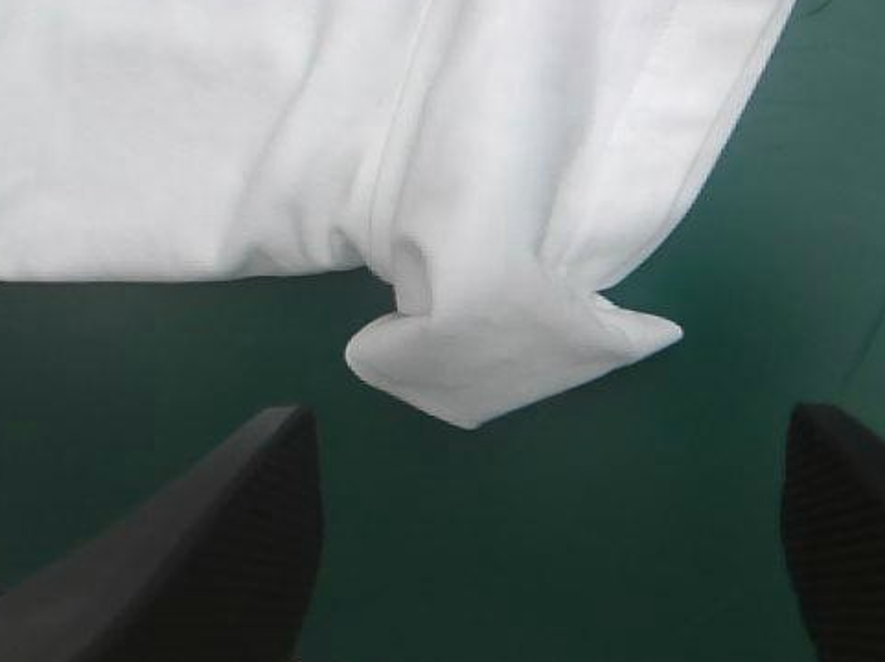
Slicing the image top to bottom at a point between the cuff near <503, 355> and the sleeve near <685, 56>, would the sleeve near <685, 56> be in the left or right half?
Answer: Right
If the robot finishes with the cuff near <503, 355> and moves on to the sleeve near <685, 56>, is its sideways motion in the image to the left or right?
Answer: Right
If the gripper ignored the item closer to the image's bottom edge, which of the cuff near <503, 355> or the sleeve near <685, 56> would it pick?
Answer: The sleeve
